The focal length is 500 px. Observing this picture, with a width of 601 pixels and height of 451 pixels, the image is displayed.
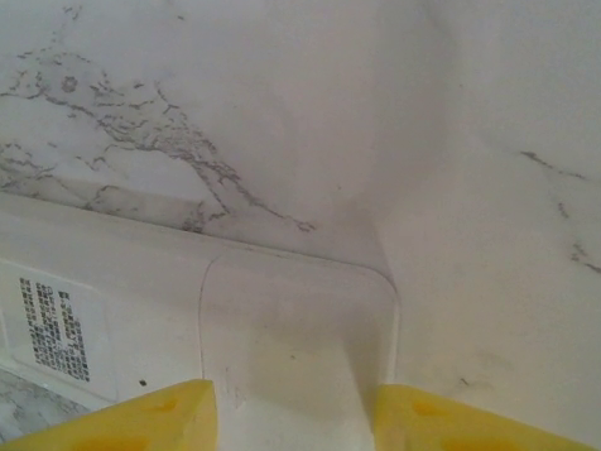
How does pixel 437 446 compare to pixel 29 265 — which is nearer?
pixel 437 446

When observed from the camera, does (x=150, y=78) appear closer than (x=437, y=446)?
No

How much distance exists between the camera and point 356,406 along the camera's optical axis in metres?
0.096

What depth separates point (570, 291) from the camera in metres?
0.082

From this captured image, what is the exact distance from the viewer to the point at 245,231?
110 mm

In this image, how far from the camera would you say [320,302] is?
9.3 cm

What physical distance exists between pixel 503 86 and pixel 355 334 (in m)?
0.049

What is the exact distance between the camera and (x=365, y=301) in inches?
3.66

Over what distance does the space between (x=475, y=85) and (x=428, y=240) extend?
0.028m

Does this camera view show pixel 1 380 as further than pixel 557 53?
Yes

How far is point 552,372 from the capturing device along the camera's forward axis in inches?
3.46

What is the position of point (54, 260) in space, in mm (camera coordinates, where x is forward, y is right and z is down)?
(115, -57, 8)

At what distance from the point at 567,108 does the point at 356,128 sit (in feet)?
0.111

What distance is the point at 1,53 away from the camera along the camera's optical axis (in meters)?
0.129

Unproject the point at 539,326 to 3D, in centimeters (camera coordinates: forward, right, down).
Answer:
(8.6, 4.1, 1.7)

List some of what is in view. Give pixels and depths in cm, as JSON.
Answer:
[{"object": "printed label", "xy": [53, 321], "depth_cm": 12.2}, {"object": "flat white plastic remote control", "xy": [142, 274], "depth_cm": 10.5}]

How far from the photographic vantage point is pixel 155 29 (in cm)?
10.4

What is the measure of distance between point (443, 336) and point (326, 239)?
0.029 m
